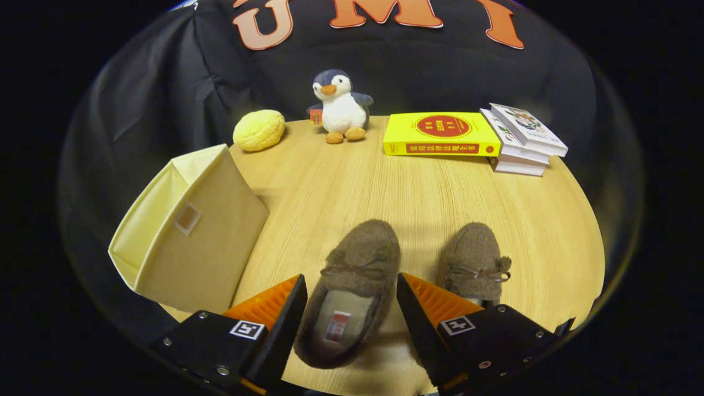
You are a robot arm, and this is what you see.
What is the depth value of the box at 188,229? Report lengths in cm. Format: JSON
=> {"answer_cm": 18.0}
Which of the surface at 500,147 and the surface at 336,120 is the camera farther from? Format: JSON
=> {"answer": "surface at 336,120"}
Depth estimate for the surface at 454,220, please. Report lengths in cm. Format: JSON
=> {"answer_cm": 29.5}
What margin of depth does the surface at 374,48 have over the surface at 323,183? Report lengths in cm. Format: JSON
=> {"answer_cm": 6.3}
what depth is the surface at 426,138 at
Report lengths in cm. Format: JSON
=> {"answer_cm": 38.9}
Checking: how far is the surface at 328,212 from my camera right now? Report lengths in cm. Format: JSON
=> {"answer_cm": 35.3}
